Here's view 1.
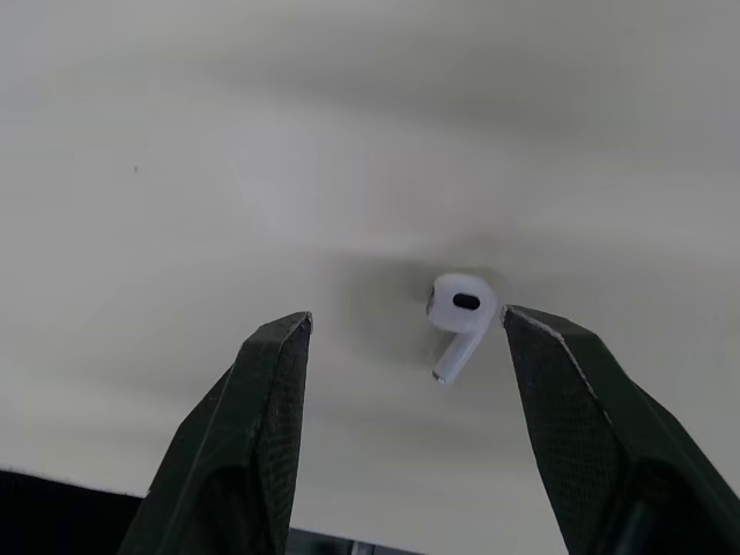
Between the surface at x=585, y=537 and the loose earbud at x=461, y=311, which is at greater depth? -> loose earbud at x=461, y=311
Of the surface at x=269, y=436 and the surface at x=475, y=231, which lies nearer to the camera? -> surface at x=269, y=436
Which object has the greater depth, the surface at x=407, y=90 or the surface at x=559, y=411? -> surface at x=407, y=90
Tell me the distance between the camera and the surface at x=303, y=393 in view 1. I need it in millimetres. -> 95
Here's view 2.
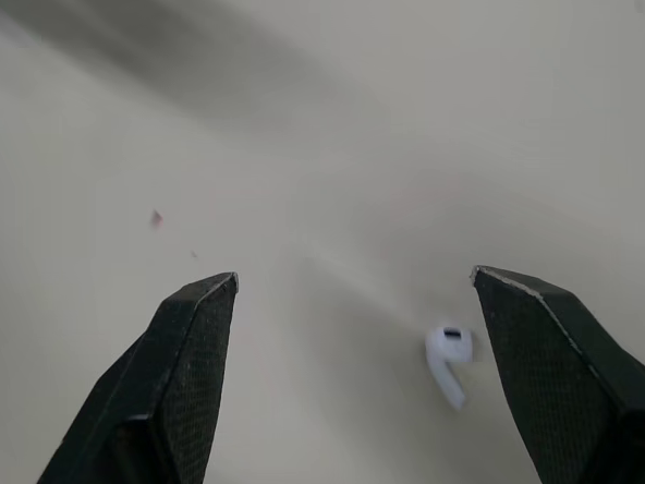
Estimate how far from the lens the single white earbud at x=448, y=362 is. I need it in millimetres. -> 148
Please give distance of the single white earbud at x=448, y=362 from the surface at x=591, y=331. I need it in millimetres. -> 86
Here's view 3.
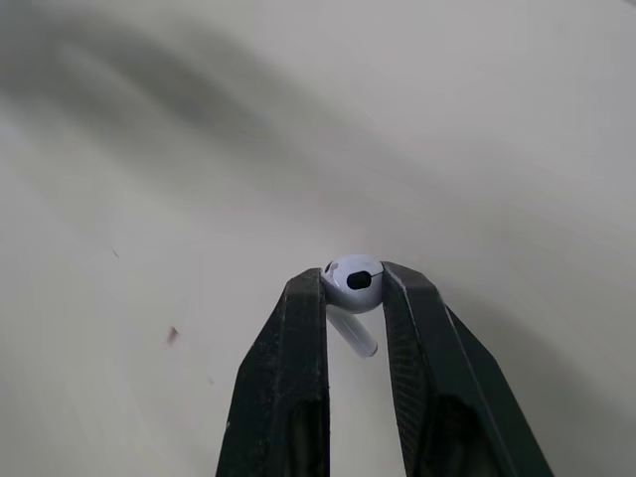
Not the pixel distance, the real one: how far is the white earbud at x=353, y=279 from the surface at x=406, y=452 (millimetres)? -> 38
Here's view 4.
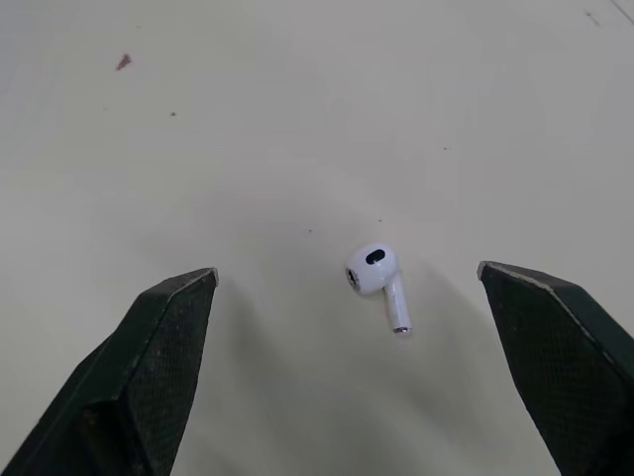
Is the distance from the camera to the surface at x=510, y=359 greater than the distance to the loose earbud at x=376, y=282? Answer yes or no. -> No.
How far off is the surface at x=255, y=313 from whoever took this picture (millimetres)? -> 113
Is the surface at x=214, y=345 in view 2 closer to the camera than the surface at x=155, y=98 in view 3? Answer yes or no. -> Yes.
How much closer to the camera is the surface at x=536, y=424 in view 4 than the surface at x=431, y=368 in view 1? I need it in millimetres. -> 44
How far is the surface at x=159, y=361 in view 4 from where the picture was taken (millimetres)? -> 67
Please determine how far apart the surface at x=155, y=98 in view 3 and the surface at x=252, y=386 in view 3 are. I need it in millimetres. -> 186
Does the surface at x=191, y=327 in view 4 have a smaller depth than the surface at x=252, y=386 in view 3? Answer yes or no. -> No.
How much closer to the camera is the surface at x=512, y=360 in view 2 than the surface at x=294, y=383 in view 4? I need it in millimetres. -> 26
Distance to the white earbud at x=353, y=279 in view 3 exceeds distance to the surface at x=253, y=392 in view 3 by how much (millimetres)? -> 31
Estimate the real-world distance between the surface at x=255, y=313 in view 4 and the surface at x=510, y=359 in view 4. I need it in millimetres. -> 68
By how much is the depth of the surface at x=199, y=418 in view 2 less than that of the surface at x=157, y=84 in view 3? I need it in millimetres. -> 132
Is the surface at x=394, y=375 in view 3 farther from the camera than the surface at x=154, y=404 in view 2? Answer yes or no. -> Yes.
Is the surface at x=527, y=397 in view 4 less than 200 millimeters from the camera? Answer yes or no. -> Yes.
